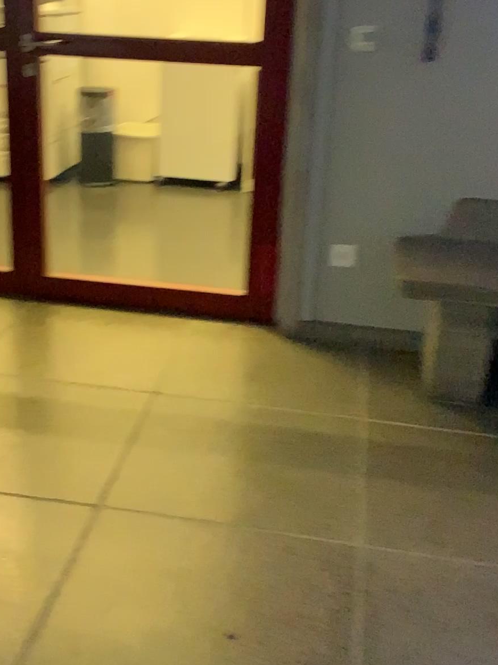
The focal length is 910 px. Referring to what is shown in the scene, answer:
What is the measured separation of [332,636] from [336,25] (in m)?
2.06

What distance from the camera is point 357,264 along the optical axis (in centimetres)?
346

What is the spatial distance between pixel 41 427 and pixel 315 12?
1.70 m

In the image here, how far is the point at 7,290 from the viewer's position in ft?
12.4

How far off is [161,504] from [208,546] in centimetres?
22

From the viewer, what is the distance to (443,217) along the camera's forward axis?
3337 millimetres

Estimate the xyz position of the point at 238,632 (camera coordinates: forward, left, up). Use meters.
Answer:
(2.04, 0.03, -0.66)

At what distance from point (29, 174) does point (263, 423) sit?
150 centimetres

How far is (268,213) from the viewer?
354cm

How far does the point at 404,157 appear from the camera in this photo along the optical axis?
10.8 ft

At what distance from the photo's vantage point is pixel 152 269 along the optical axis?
12.6ft

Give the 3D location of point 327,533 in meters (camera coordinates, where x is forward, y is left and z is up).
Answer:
(2.40, -0.20, -0.52)

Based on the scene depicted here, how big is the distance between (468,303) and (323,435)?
644mm

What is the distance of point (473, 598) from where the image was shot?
2.21 meters

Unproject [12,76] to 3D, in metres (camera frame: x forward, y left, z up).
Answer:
(3.45, 0.93, 1.00)

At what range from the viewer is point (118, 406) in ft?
9.74

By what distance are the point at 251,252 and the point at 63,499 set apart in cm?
151

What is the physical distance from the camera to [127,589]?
2146mm
